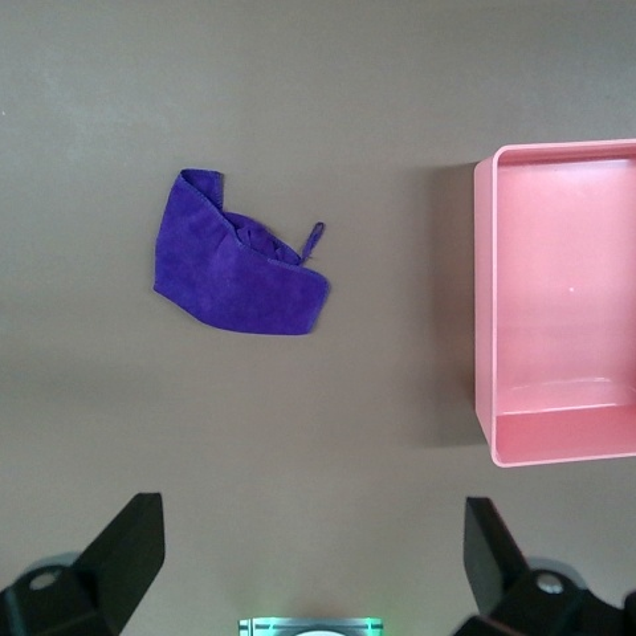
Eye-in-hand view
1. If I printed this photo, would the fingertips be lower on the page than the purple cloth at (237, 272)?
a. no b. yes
b. yes
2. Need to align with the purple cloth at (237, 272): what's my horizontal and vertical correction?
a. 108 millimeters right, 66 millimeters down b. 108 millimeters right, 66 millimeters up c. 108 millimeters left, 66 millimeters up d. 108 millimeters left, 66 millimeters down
c. 108 millimeters left, 66 millimeters up
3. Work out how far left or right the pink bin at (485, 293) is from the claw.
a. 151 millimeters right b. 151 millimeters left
a. 151 millimeters right
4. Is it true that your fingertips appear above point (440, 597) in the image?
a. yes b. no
a. yes
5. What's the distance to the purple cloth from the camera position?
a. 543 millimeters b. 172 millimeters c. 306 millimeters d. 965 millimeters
a. 543 millimeters
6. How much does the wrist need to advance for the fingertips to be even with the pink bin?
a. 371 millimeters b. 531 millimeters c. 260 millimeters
a. 371 millimeters
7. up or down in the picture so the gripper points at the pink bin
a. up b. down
a. up
